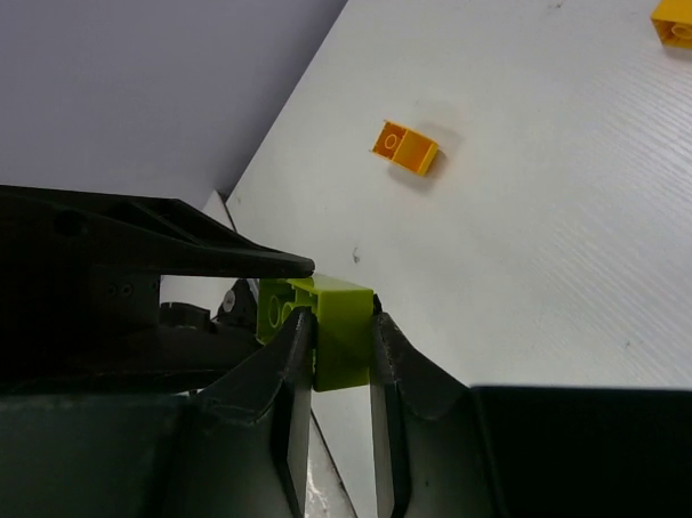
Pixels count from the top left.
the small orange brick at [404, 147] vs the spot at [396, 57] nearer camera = small orange brick at [404, 147]
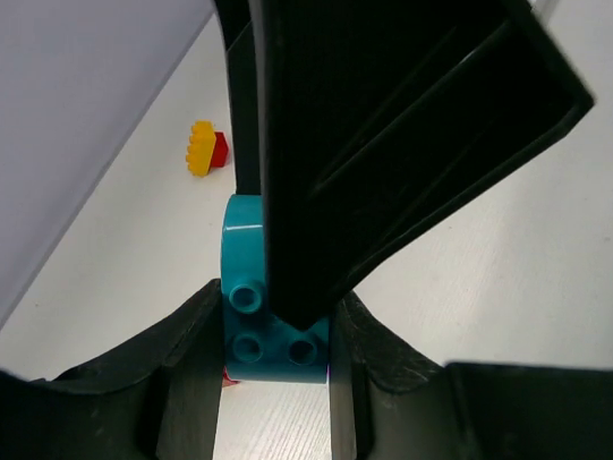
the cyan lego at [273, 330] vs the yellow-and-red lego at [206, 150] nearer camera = cyan lego
